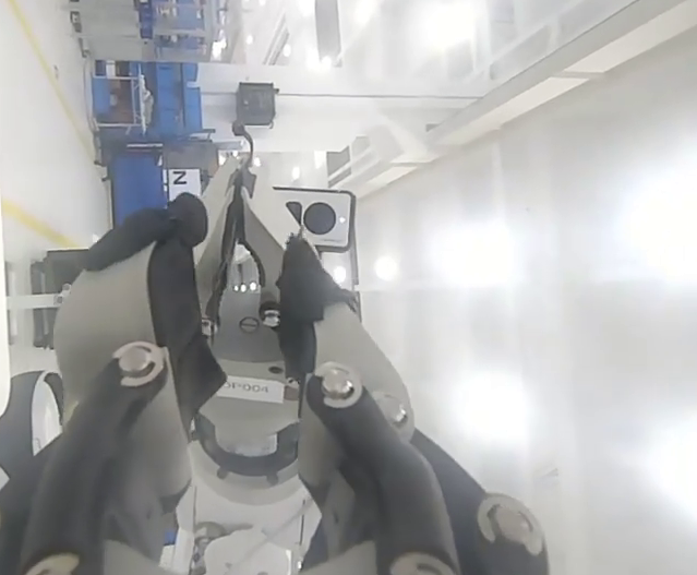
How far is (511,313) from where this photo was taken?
533.0 cm

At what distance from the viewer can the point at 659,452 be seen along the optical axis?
429.4cm

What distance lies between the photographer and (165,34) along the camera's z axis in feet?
16.642

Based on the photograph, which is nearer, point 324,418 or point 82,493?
point 82,493

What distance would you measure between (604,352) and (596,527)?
1.434 meters

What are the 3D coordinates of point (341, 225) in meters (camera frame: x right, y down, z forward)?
(-0.007, -0.035, 0.271)

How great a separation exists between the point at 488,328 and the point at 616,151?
6.578 feet

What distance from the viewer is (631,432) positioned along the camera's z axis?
14.573ft

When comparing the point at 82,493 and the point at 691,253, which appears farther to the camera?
the point at 691,253

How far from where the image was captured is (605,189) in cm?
468.0

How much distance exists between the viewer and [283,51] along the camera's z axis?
6704 millimetres

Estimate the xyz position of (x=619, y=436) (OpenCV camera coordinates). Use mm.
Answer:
(2070, 1182, 4514)

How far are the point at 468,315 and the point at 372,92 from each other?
301.4 cm

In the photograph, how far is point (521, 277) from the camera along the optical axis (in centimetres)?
525.6

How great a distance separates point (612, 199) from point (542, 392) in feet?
5.980

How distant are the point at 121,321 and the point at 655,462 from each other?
4.954 metres

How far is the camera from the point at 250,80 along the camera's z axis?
604.0cm

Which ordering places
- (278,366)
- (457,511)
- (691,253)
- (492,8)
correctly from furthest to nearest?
(492,8) → (691,253) → (278,366) → (457,511)

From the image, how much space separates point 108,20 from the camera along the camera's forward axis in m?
4.800

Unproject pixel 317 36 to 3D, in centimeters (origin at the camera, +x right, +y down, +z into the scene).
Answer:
(-50.5, -353.5, 670.5)

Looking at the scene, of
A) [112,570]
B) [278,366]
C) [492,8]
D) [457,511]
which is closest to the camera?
[112,570]

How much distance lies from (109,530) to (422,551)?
0.044 meters

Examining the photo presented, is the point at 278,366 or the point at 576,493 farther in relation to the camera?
the point at 576,493
